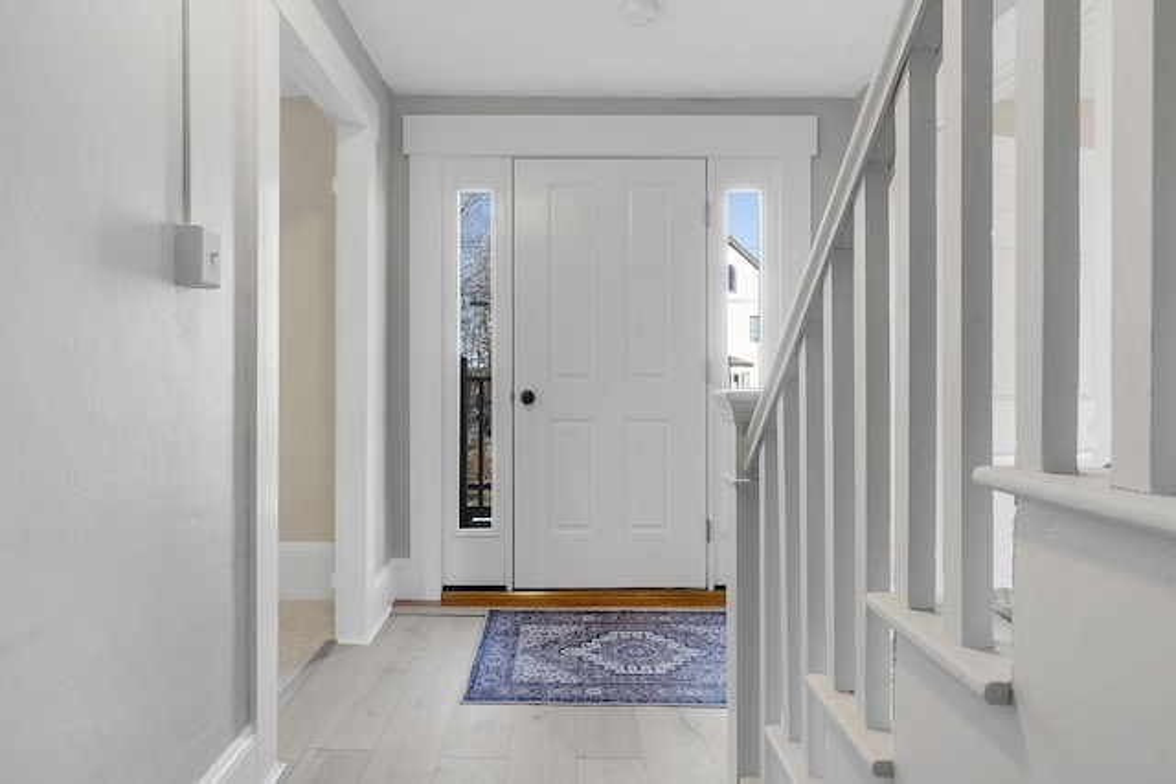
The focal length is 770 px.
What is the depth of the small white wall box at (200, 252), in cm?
152.8
